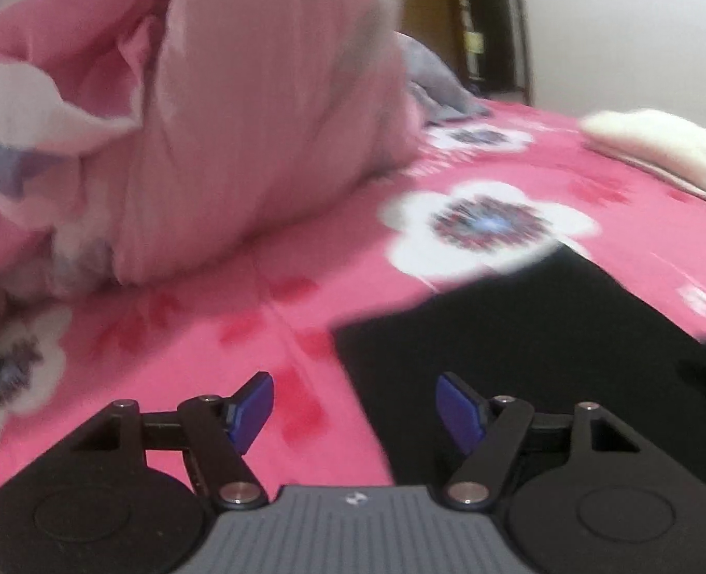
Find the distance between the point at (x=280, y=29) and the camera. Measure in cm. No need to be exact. 26 centimeters.
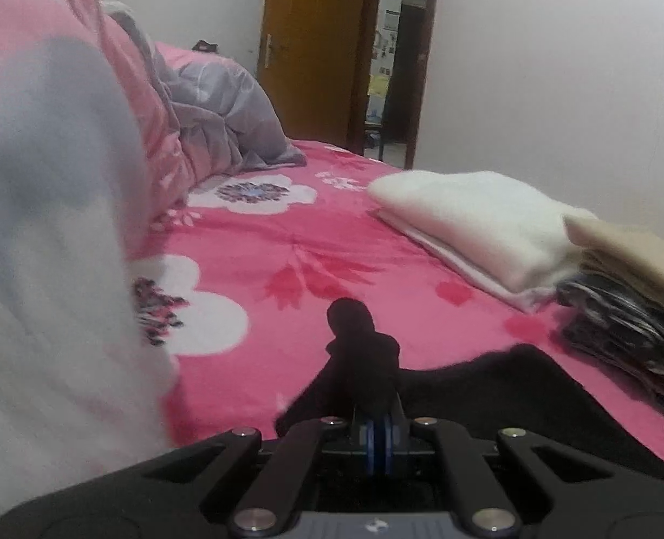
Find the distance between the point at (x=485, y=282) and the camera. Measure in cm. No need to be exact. 41 centimeters.
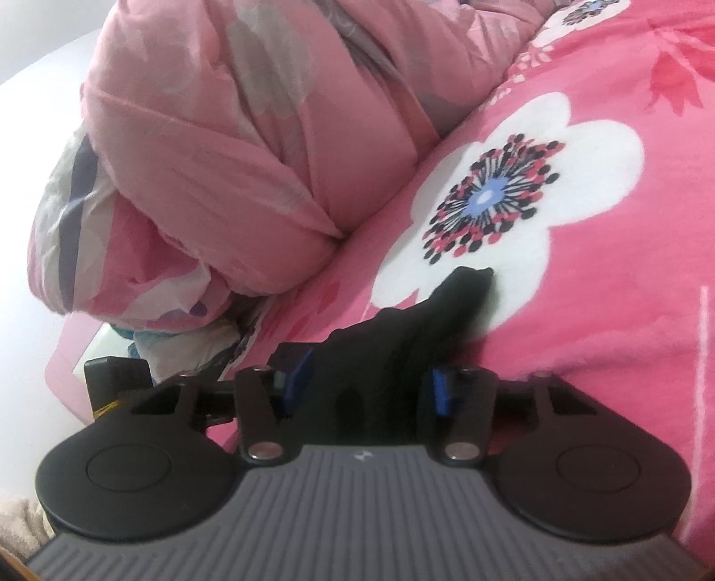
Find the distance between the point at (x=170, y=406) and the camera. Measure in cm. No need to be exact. 8 centimeters.
